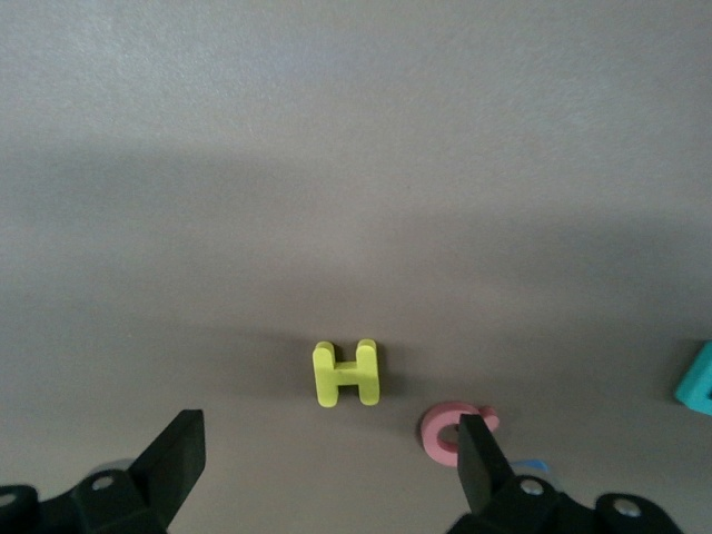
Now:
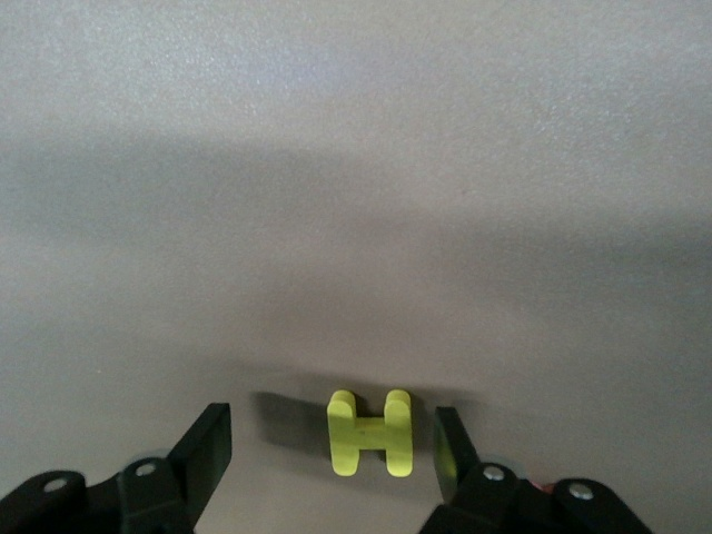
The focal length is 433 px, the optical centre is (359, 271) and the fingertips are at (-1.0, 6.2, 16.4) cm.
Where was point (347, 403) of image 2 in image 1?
[328, 352]
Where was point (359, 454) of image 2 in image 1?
[338, 390]
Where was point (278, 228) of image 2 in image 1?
[270, 217]
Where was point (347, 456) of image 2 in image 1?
[329, 391]
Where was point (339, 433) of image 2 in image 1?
[322, 374]
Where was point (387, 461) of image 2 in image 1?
[360, 393]
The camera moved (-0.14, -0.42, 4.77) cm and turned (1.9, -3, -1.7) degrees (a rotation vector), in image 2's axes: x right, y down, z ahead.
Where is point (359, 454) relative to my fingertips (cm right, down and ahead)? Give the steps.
Match in image 1: (338, 390)
Lens distortion: small
Corrected for the turn = (338, 390) rotated by (-1.9, 3, 1.7) degrees = (357, 405)
Disparity in y = 405 - 454 = -49 px
Pixels from centre = 405 - 271 = 134 px
Depth = (focal length * move down - pixels from centre * move ahead) / disparity = (433 * (-0.42) - 134 * 4.77) / (-49) = (-181.86 - 639.18) / (-49) = -821.04 / (-49) = 16.8 cm
Right of the camera = (x - centre x) * depth / focal length = (359 - 359) * 16.8 / 433 = 0.0 cm
Down from the camera = (y - centre y) * depth / focal length = (454 - 271) * 16.8 / 433 = 7.1 cm
From the fingertips = (right, down, depth) - fingertips = (0.0, 7.1, 16.8) - (-1.0, 6.2, 16.4) = (1.0, 0.9, 0.4) cm
Would closing now pinch that exact spot? yes
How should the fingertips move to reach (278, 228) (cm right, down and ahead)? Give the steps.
Match in image 1: (270, 217)
Lens distortion: small
Corrected for the turn = (270, 217) rotated by (-1.9, 3, 1.7) degrees = (295, 230)
Disparity in x = 295 - 278 = 17 px
Pixels from centre = 295 - 359 = -64 px
Depth = (focal length * move right - pixels from centre * move ahead) / disparity = (433 * (-0.14) - (-64) * 4.77) / 17 = (-60.62 - (-305.28)) / 17 = 244.66 / 17 = 14.4 cm
Right of the camera = (x - centre x) * depth / focal length = (278 - 359) * 14.4 / 433 = -2.7 cm
Down from the camera = (y - centre y) * depth / focal length = (228 - 271) * 14.4 / 433 = -1.4 cm
From the fingertips = (right, down, depth) - fingertips = (-2.7, -1.4, 14.4) - (-1.0, 6.2, 16.4) = (-1.7, -7.6, -2.0) cm
Would closing now pinch that exact spot? no
